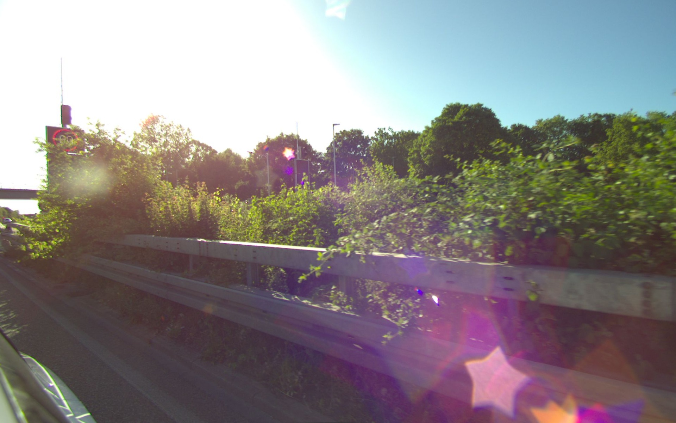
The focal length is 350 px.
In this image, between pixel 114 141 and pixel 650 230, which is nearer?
pixel 650 230

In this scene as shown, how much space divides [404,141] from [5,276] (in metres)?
54.4

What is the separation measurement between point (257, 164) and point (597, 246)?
7153 cm

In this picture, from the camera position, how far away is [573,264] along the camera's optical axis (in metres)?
1.86

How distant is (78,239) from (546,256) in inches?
311

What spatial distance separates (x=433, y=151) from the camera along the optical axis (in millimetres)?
41644

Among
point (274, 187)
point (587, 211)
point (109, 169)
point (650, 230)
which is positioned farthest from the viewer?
point (274, 187)

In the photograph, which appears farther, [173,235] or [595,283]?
[173,235]

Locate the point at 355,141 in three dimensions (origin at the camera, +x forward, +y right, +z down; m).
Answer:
(71.56, 4.52, -13.50)

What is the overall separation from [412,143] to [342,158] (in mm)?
16017

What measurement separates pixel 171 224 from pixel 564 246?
4.99 m

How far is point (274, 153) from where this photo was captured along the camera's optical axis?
229 ft

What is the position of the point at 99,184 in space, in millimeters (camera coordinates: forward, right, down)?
(7453, -4956, -537)

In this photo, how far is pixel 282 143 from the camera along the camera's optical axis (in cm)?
6982

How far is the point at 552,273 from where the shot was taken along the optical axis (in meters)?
1.77

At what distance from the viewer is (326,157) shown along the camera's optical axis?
7522 centimetres

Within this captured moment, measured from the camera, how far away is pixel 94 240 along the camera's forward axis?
6.38 meters

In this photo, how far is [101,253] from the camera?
6.53 metres

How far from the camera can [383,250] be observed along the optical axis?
4.01m

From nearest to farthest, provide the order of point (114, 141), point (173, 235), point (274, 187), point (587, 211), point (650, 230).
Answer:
point (650, 230)
point (587, 211)
point (173, 235)
point (114, 141)
point (274, 187)

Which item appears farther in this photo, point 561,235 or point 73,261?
point 73,261

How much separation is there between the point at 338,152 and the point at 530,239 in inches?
2757

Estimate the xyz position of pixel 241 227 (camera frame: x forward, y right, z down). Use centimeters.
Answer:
(549, -143, 25)
